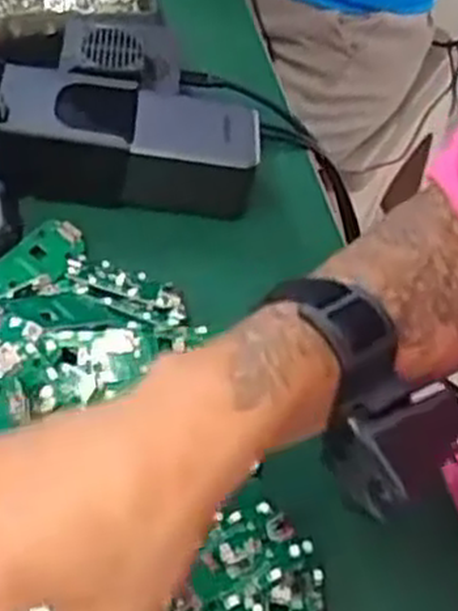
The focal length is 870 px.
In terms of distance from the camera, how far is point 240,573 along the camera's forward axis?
1.306ft

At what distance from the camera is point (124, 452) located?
0.304 meters

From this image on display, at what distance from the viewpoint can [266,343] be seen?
1.127 ft

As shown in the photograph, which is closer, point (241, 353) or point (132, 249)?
point (241, 353)

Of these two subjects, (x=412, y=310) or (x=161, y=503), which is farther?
(x=412, y=310)

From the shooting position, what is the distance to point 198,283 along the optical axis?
494 millimetres

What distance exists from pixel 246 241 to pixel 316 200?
57mm

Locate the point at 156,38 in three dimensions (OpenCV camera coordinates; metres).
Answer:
(-0.046, -0.174, 0.551)

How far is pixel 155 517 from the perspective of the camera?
0.298 m

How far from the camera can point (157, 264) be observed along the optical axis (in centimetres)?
50.0

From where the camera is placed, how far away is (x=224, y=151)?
0.497 metres

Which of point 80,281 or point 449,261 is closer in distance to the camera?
point 449,261

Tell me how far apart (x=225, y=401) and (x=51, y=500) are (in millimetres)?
71

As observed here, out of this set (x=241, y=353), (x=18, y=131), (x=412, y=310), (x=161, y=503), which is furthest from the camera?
(x=18, y=131)

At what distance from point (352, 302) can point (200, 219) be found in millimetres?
177

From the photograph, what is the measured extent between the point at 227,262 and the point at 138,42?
154mm

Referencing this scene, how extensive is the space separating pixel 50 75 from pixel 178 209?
11.2 centimetres

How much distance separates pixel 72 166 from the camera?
0.493m

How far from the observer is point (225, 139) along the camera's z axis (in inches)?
19.81

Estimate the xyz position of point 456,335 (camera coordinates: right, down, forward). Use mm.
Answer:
(97, 11, 400)

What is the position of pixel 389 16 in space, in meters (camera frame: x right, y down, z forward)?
(0.152, -0.271, 0.807)

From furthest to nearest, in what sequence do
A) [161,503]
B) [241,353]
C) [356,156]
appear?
[356,156], [241,353], [161,503]

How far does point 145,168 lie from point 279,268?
9.5cm
